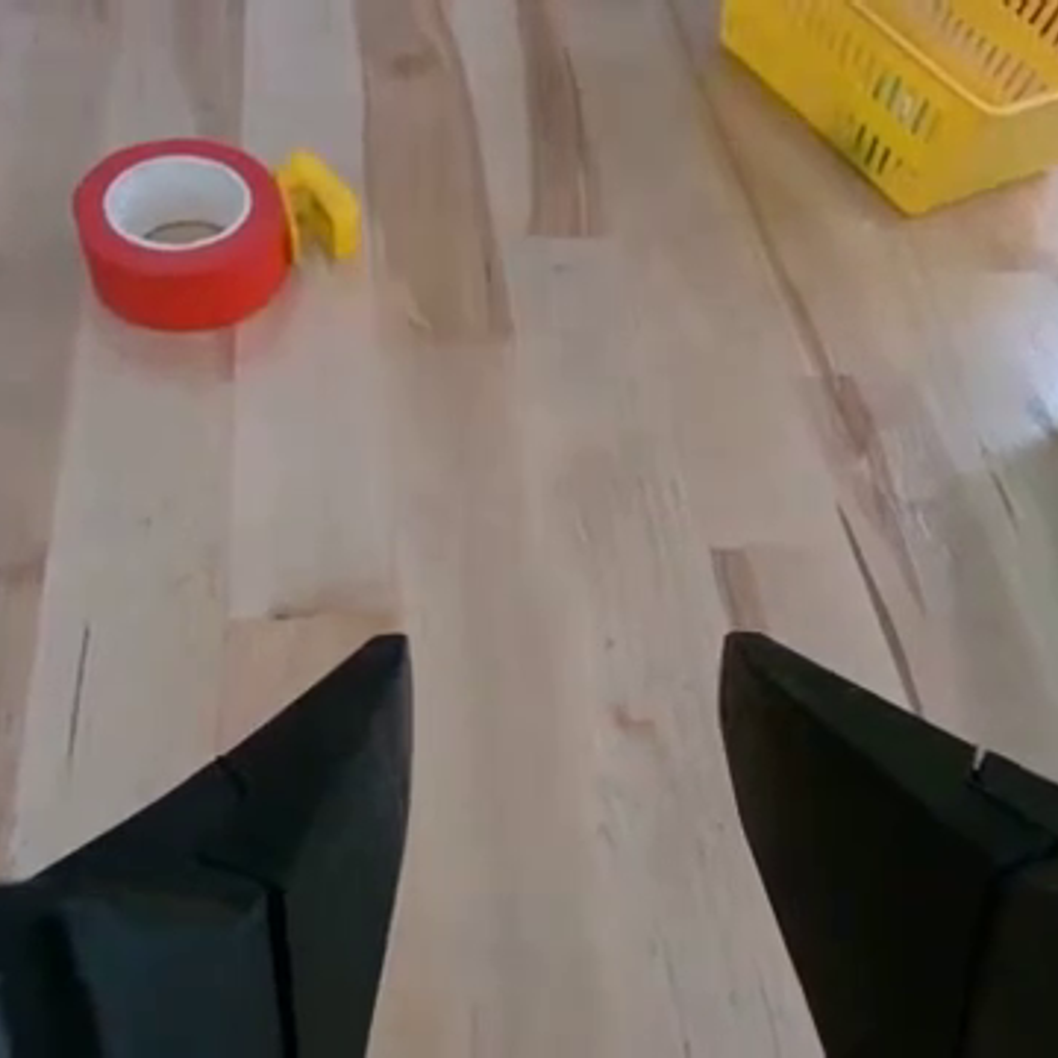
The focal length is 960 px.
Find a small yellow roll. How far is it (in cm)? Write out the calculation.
Pixel: (321, 207)
Edge pixels: (318, 157), (318, 251)
Size in the image = 251 - 157 = 94 px
Physical size ≈ 3.0 cm
Depth = focal length * physical size / size in the image = 960 * 3.0 / 94 = 30.6 cm
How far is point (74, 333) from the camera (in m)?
0.286
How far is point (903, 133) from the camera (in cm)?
34.3
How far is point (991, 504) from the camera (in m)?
0.291
